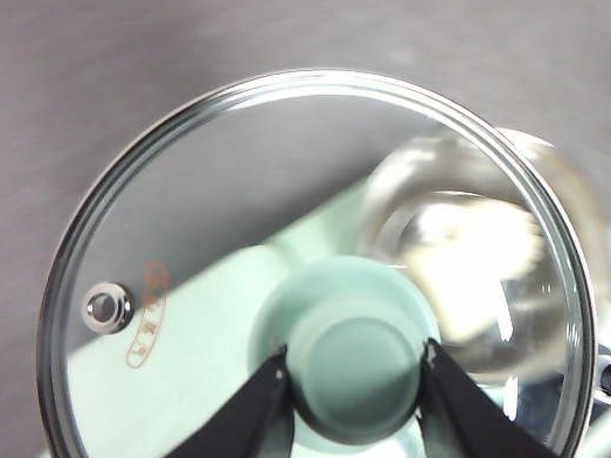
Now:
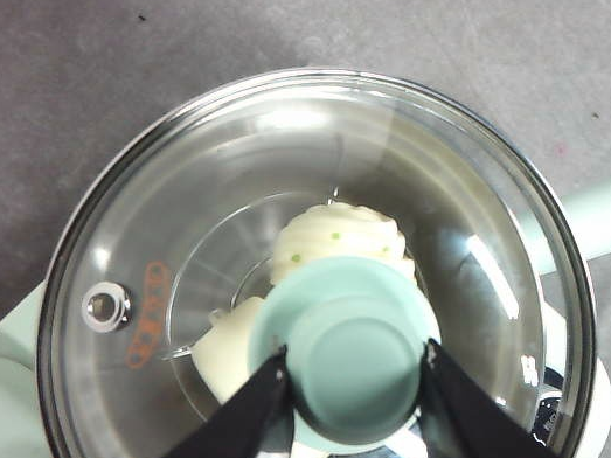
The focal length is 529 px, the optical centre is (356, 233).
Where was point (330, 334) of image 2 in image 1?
moved
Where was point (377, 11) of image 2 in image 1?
[520, 105]
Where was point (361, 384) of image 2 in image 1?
moved
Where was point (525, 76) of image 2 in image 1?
out of view
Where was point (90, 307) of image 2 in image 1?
moved
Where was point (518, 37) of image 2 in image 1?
out of view
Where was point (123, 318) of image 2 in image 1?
moved
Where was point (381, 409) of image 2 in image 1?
moved
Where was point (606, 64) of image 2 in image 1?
out of view
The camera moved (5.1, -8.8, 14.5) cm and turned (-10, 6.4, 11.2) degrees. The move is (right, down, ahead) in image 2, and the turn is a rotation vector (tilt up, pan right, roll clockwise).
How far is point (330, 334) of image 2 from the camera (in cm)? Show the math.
Match in image 1: it moved, so can't triangulate
Depth by eye ≈ 10.0 cm
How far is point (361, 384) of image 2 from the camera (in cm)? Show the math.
Match in image 1: it moved, so can't triangulate
Depth by eye ≈ 9.9 cm
